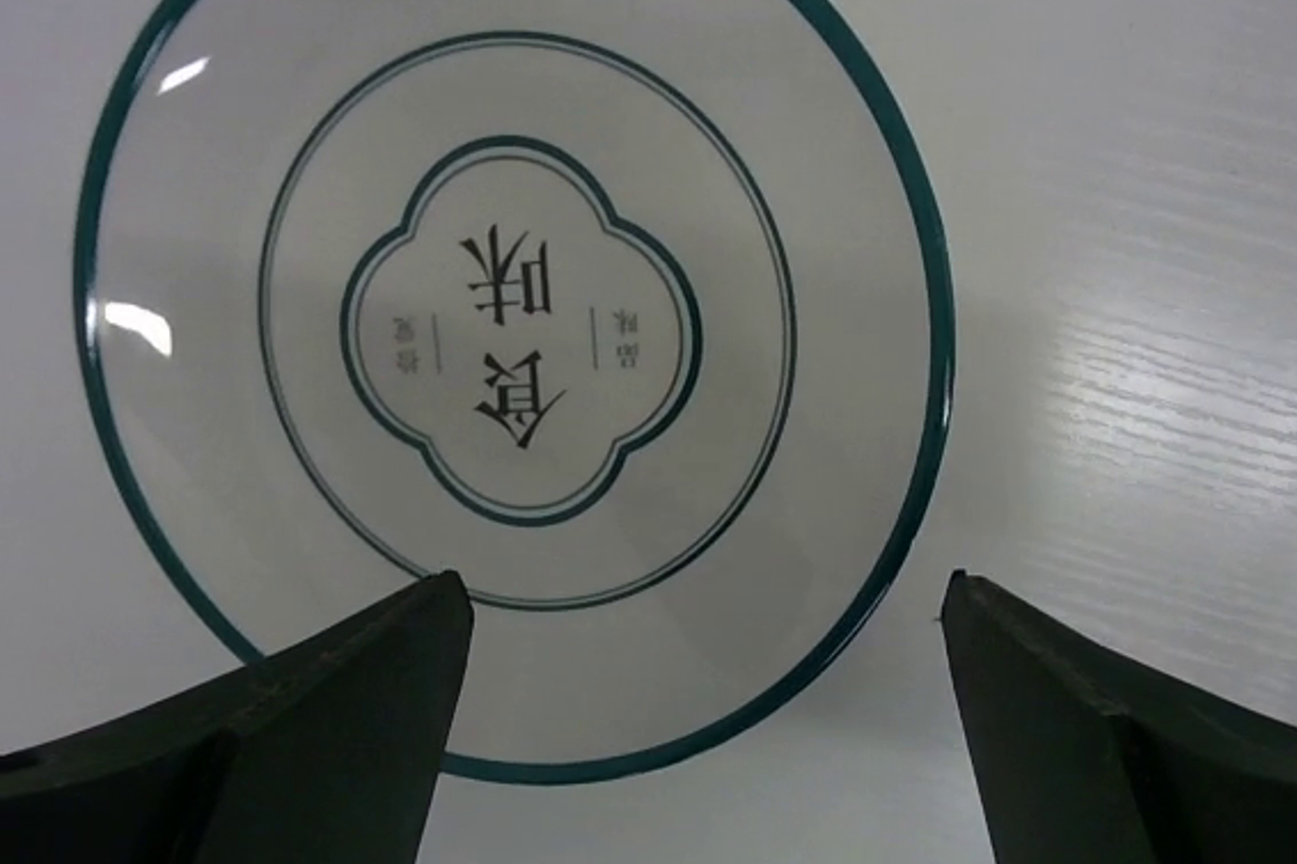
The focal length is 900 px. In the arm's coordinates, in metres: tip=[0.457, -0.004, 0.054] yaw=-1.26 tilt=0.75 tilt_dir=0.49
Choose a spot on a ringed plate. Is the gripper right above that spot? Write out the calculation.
Ringed plate: at (516, 344)
Going straight down, the gripper lands at: (739, 545)
Gap right in the image ≈ -0.047 m
Gap up in the image ≈ 0.041 m
Image right, in the arm's axes = (cos(yaw), sin(yaw)) = (cos(-1.26), sin(-1.26)) = (0.306, -0.952)
Image up, in the arm's axes = (-sin(yaw), cos(yaw)) = (0.952, 0.306)
Move = gap right * image right + gap up * image up = -0.047 * (0.306, -0.952) + 0.041 * (0.952, 0.306) = (0.025, 0.057) m
New position = tip + move = (0.457, -0.004) + (0.025, 0.057) = (0.482, 0.053) m
Distance to move = sqrt(0.025^2 + 0.057^2) = 0.062 m
Lined up (within 0.02 m)? 0.062 >= 0.02, so no
